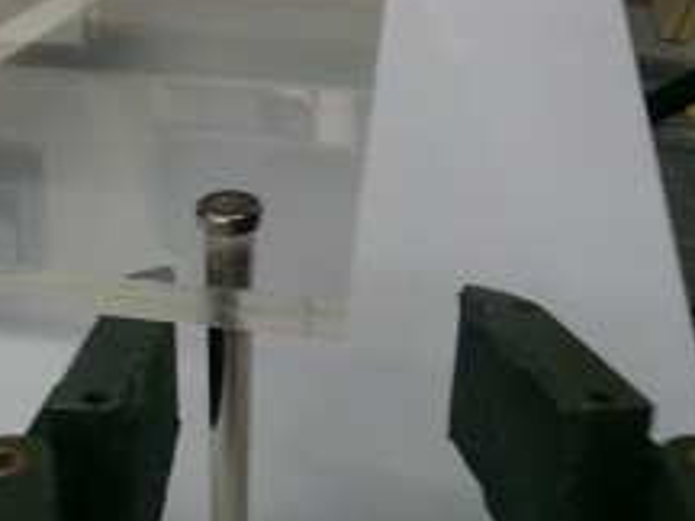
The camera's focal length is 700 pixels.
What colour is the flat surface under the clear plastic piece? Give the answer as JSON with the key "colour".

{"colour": "white"}

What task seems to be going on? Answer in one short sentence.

You seem to be reaching to grasp a thin upright rod beside a clear plastic piece.

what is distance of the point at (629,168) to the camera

About 8.0 in.

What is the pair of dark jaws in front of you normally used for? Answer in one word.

Gripping

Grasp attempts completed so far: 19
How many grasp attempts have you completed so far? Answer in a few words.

19 grasp attempts

